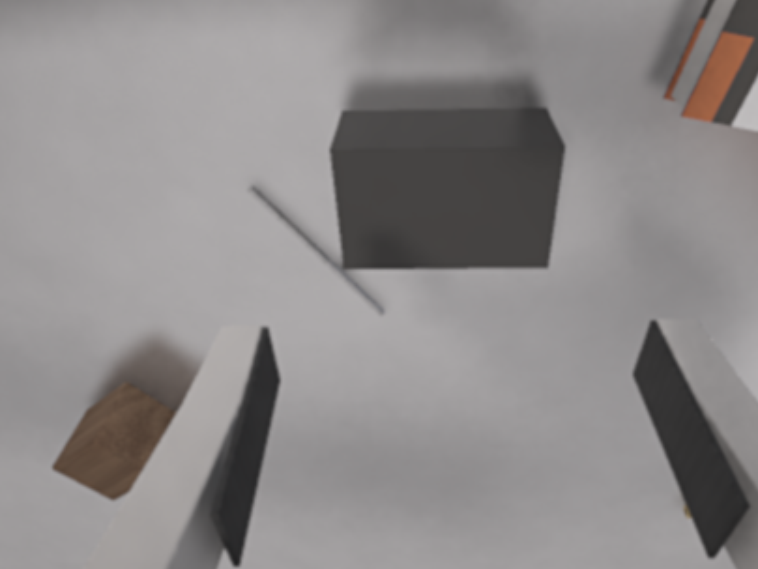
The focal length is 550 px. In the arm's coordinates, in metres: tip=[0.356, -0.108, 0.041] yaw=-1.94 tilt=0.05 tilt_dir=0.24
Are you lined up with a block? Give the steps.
Block: pixel (446, 188)
Spot straight below the gripper: (446, 182)
Offset right in the image ≈ 0.000 m
Offset up in the image ≈ -0.001 m
Image right, in the arm's axes = (cos(yaw), sin(yaw)) = (cos(-1.94), sin(-1.94)) = (-0.361, -0.933)
Image up, in the arm's axes = (-sin(yaw), cos(yaw)) = (0.933, -0.361)
Move = offset right × image right + offset up × image up = 0.000 × (-0.361, -0.933) + (-0.001) × (0.933, -0.361) = (-0.001, 0.000) m
Goal = tip + move = (0.356, -0.108) + (-0.001, 0.000) = (0.355, -0.108) m
Distance to move = √((-0.001)² + 0.000²) = 0.001 m
Lined up (within 0.02 m)? 0.001 < 0.02, so yes
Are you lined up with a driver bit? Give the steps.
Driver bit: pixel (315, 249)
Spot straight below the gripper: (446, 182)
Offset right in the image ≈ -0.053 m
Offset up in the image ≈ -0.049 m
Image right, in the arm's axes = (cos(yaw), sin(yaw)) = (cos(-1.94), sin(-1.94)) = (-0.361, -0.933)
Image up, in the arm's axes = (-sin(yaw), cos(yaw)) = (0.933, -0.361)
Move = offset right × image right + offset up × image up = -0.053 × (-0.361, -0.933) + (-0.049) × (0.933, -0.361) = (-0.027, 0.067) m
Goal = tip + move = (0.356, -0.108) + (-0.027, 0.067) = (0.329, -0.041) m
Distance to move = √((-0.027)² + 0.067²) = 0.072 m
Lined up (within 0.02 m)? 0.072 ≥ 0.02, so no
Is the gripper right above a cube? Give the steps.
Cube: pixel (115, 442)
Spot straight below the gripper: (446, 182)
Offset right in the image ≈ -0.155 m
Offset up in the image ≈ -0.143 m
Image right, in the arm's axes = (cos(yaw), sin(yaw)) = (cos(-1.94), sin(-1.94)) = (-0.361, -0.933)
Image up, in the arm's axes = (-sin(yaw), cos(yaw)) = (0.933, -0.361)
Move = offset right × image right + offset up × image up = -0.155 × (-0.361, -0.933) + (-0.143) × (0.933, -0.361) = (-0.077, 0.196) m
Goal = tip + move = (0.356, -0.108) + (-0.077, 0.196) = (0.279, 0.088) m
Distance to move = √((-0.077)² + 0.196²) = 0.211 m
Lined up (within 0.02 m)? 0.211 ≥ 0.02, so no
